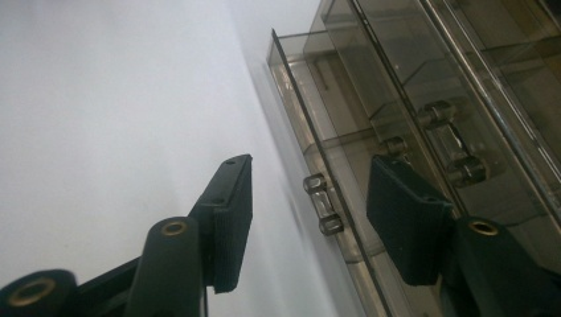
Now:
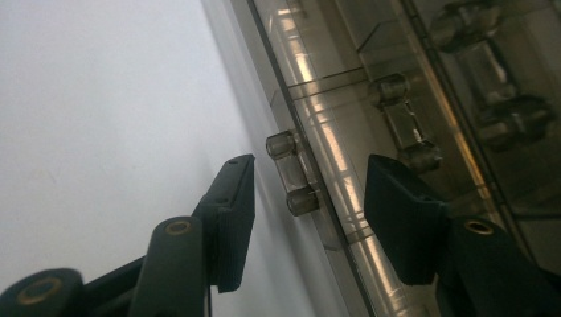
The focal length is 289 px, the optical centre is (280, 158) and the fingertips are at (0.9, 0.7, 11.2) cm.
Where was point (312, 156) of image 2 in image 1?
[339, 190]
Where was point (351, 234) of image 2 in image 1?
[371, 249]
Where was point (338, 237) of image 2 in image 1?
[359, 251]
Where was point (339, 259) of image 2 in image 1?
[359, 270]
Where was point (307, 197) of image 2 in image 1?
[335, 222]
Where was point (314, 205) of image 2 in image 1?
[340, 228]
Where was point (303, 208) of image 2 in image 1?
[332, 230]
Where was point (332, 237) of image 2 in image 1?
[355, 252]
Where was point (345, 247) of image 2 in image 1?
[366, 259]
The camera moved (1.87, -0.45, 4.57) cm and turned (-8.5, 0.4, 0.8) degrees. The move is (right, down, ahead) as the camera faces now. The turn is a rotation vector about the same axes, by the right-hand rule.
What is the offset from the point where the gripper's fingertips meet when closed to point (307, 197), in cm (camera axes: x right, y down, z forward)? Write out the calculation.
In image 1: (335, 222)
Lens distortion: small
Corrected for the turn = (335, 222) rotated by (8.5, -0.4, -0.8) degrees = (332, 177)
Shift in x = 332 − 307 = 25 px
Pixels from centre = 332 − 280 = 52 px
Depth = (focal length × move right − pixels from centre × move ahead) / shift = (289 × 1.87 − 52 × 4.57) / 25 = (540.43 − 237.64) / 25 = 302.79 / 25 = 12.1 cm
Right of the camera = (x − centre x) × depth / focal length = (307 − 280) × 12.1 / 289 = 1.1 cm
Down from the camera = (y − centre y) × depth / focal length = (197 − 158) × 12.1 / 289 = 1.6 cm
Offset = (right, down, depth) − fingertips = (1.1, 1.6, 12.1) − (0.9, 0.7, 11.2) = (0.2, 0.9, 0.9) cm
Between the fingers? maybe
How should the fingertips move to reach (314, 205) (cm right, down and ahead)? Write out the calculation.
In image 1: (340, 228)
Lens distortion: small
Corrected for the turn = (340, 228) rotated by (8.5, -0.4, -0.8) degrees = (337, 183)
Shift in x = 337 − 314 = 23 px
Pixels from centre = 337 − 280 = 57 px
Depth = (focal length × move right − pixels from centre × move ahead) / shift = (289 × 1.87 − 57 × 4.57) / 23 = (540.43 − 260.49) / 23 = 279.94 / 23 = 12.2 cm
Right of the camera = (x − centre x) × depth / focal length = (314 − 280) × 12.2 / 289 = 1.4 cm
Down from the camera = (y − centre y) × depth / focal length = (205 − 158) × 12.2 / 289 = 2.0 cm
Offset = (right, down, depth) − fingertips = (1.4, 2.0, 12.2) − (0.9, 0.7, 11.2) = (0.5, 1.3, 1.0) cm
Between the fingers? maybe
